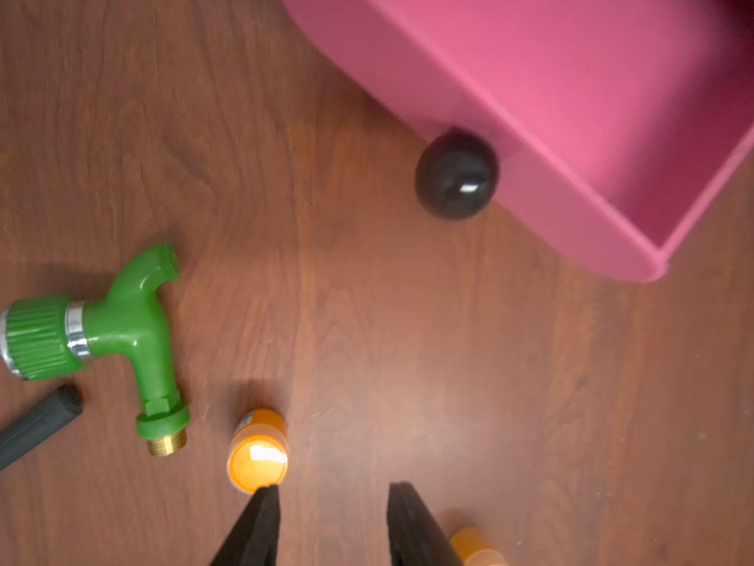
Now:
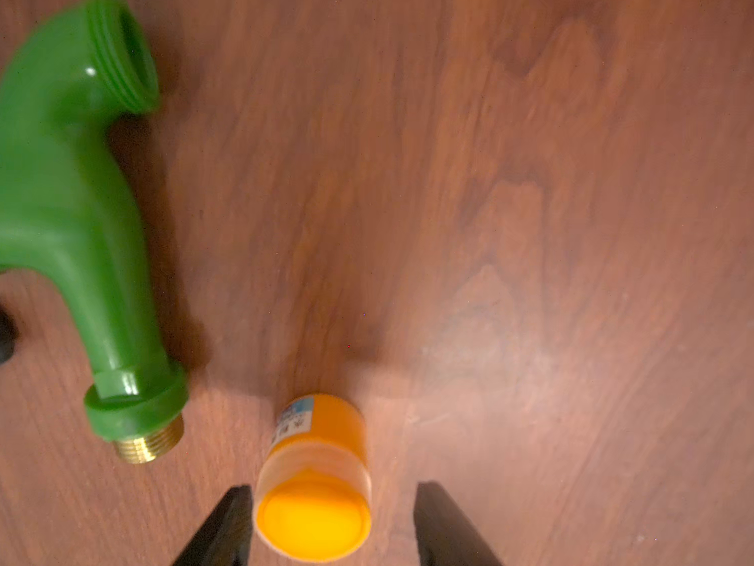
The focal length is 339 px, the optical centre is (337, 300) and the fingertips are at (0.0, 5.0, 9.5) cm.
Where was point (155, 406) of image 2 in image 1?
[177, 417]
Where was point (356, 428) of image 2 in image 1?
[281, 419]
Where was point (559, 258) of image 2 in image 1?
[365, 319]
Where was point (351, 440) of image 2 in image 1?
[278, 425]
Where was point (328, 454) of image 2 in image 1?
[265, 429]
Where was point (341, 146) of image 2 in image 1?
[261, 282]
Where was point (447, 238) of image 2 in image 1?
[314, 316]
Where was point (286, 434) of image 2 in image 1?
[241, 427]
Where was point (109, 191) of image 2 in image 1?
[159, 313]
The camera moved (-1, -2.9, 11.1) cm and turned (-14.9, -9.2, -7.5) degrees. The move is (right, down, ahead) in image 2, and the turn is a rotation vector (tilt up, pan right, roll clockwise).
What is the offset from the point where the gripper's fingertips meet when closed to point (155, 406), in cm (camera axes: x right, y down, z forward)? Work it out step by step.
Match in image 1: (177, 417)
Lens distortion: small
Without the rotation = (177, 417) rotated by (14.9, 9.2, 7.5) degrees = (238, 305)
Parallax in y = 305 - 406 = -101 px
Pixels from centre = 305 - 300 = 5 px
Depth = (focal length × move down - pixels from centre × move ahead) / parallax = (339 × (-2.9) - 5 × 11.1) / (-101) = (-983.1 - 55.5) / (-101) = -1038.6 / (-101) = 10.3 cm
Right of the camera ≈ -5.5 cm
Down from the camera ≈ 3.0 cm
Offset = (right, down, depth) - fingertips = (-5.5, 3.0, 10.3) - (0.0, 5.0, 9.5) = (-5.5, -2.0, 0.8) cm
If I closed now, would that point be between the fingertips? no
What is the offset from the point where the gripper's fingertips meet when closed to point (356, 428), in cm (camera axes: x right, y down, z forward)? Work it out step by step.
Match in image 1: (281, 419)
Lens distortion: small
Without the rotation = (281, 419) rotated by (14.9, 9.2, 7.5) degrees = (329, 321)
Parallax in y = 321 - 428 = -107 px
Pixels from centre = 321 - 300 = 21 px
Depth = (focal length × move down - pixels from centre × move ahead) / parallax = (339 × (-2.9) - 21 × 11.1) / (-107) = (-983.1 - 233.1) / (-107) = -1216.2 / (-107) = 11.4 cm
Right of the camera ≈ 0.6 cm
Down from the camera ≈ 4.0 cm
Offset = (right, down, depth) - fingertips = (0.6, 4.0, 11.4) - (0.0, 5.0, 9.5) = (0.6, -1.0, 1.9) cm
If I closed now, would that point be between the fingertips? no
